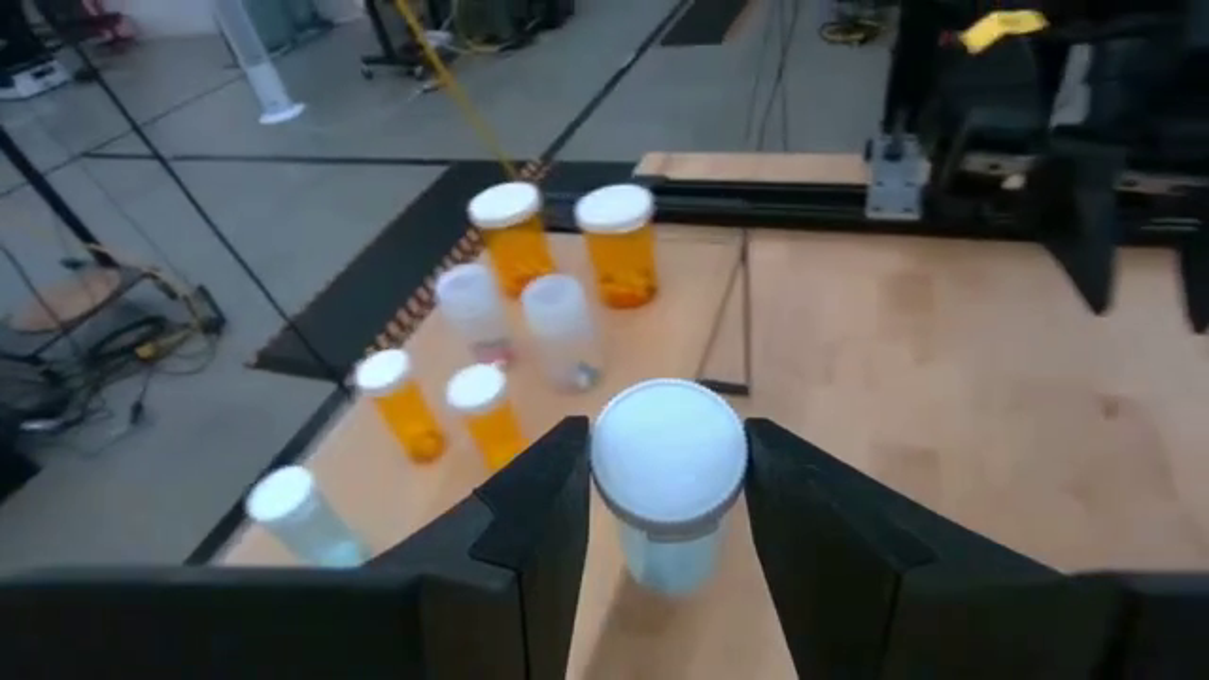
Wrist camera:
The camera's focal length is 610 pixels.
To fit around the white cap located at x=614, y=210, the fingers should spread 4.8 cm.
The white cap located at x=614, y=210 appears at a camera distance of 35.7 cm.
